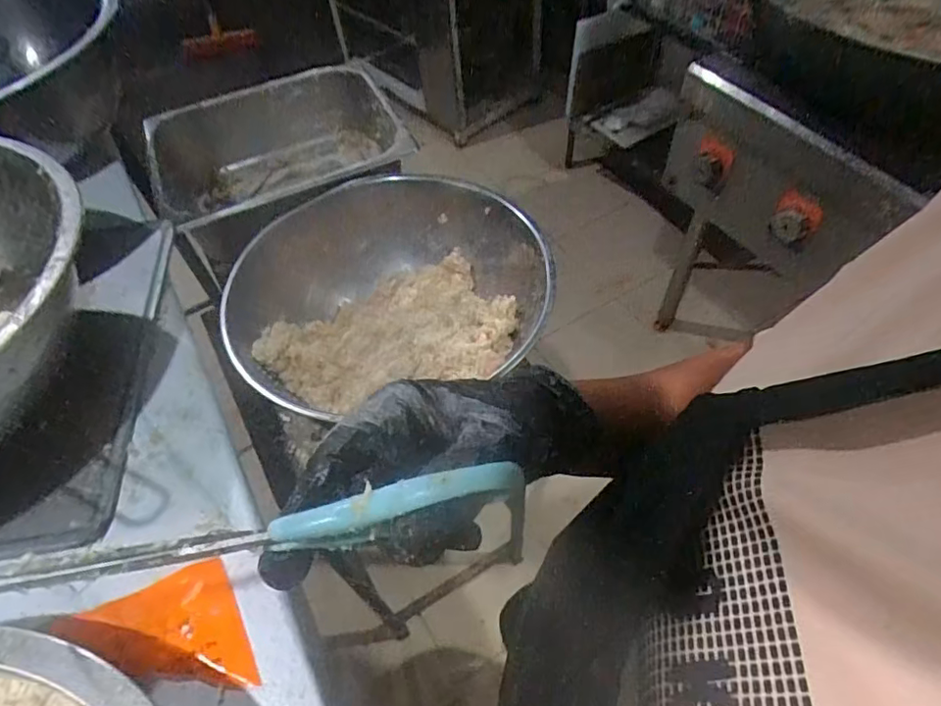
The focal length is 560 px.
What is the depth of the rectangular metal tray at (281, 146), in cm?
75.4
